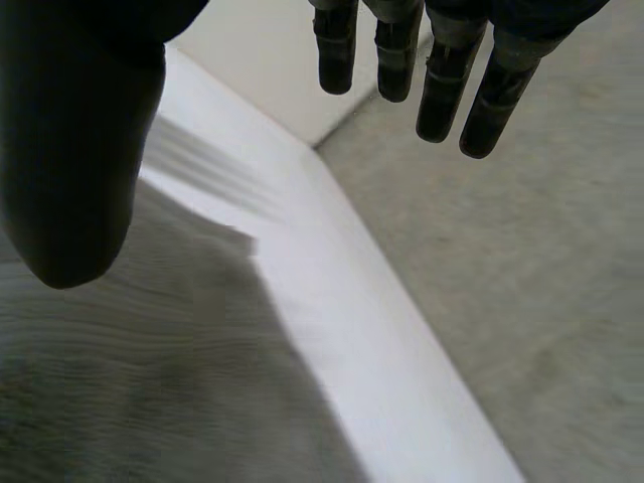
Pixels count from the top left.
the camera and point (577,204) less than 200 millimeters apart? No.
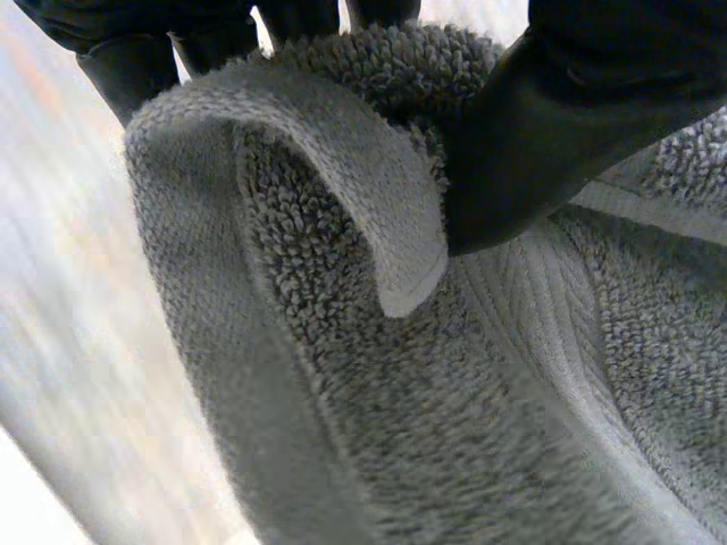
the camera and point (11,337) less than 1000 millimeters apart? Yes.
